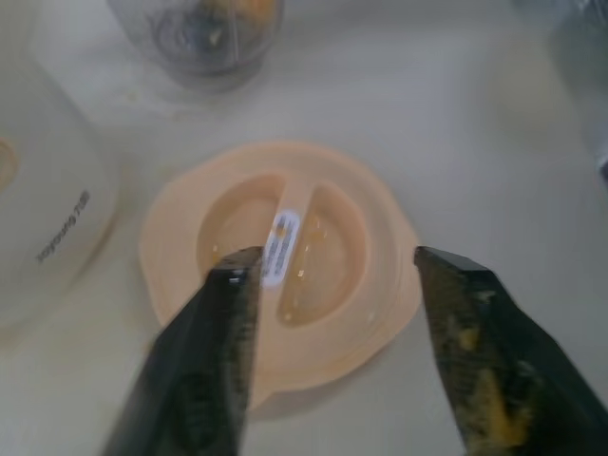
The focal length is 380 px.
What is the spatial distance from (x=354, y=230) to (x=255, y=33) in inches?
6.00

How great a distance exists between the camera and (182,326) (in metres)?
0.07

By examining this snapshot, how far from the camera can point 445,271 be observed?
8.2cm

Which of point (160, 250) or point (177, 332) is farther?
point (160, 250)

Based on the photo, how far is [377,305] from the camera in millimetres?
163

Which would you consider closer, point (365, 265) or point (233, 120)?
point (365, 265)

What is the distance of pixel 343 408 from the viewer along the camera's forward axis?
0.15 metres

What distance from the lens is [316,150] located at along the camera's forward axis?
191mm

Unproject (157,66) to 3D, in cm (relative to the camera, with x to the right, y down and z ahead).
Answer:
(-9.7, -11.0, 24.5)

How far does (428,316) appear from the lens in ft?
0.30

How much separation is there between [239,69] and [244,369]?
0.22 metres

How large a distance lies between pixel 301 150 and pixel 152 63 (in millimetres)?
133

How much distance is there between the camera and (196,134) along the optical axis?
0.22 m

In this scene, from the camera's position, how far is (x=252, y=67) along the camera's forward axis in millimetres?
247

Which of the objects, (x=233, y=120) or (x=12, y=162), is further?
(x=233, y=120)

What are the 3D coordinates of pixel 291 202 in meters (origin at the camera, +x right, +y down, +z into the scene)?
(-0.006, -0.013, 0.176)

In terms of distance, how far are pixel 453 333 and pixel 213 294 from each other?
1.96 inches

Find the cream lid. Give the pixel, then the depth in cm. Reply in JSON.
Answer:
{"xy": [285, 275], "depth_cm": 16.2}
